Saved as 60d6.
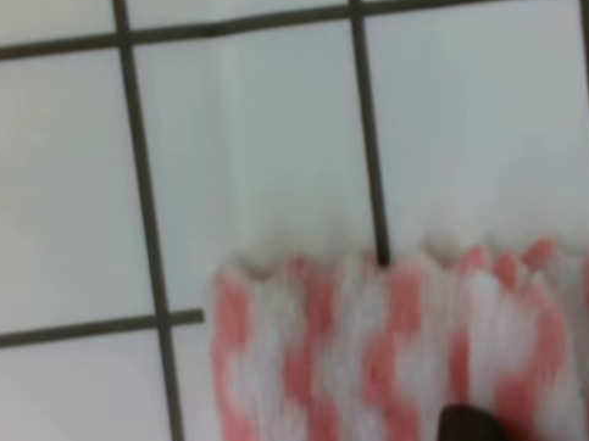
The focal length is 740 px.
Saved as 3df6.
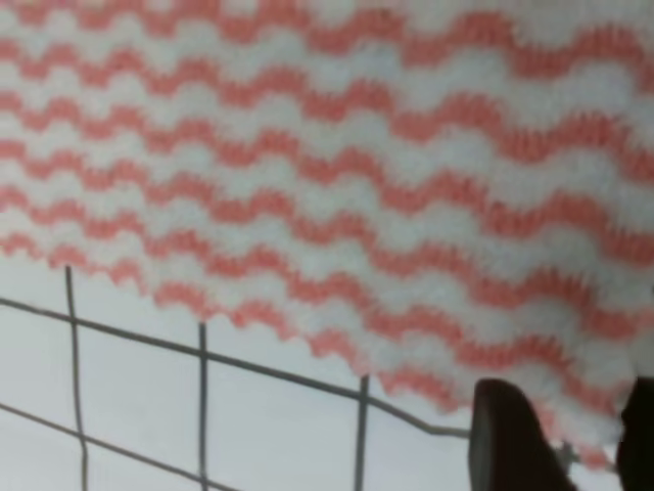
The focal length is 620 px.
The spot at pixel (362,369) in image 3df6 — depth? about 0.145 metres
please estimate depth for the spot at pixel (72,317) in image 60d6 about 0.146 metres
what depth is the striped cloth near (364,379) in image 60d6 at about 0.148 metres
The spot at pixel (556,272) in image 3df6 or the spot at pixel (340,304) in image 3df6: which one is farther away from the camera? the spot at pixel (340,304) in image 3df6
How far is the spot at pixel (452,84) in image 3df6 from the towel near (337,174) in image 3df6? about 0.030 metres
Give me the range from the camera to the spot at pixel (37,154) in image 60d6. about 0.145 metres
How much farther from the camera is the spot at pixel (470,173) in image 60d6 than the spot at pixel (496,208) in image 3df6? 0.031 metres
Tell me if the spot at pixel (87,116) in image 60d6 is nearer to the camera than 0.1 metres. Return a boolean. false
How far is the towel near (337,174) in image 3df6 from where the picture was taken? about 0.135 metres
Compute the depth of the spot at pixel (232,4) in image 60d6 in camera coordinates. about 0.135 metres
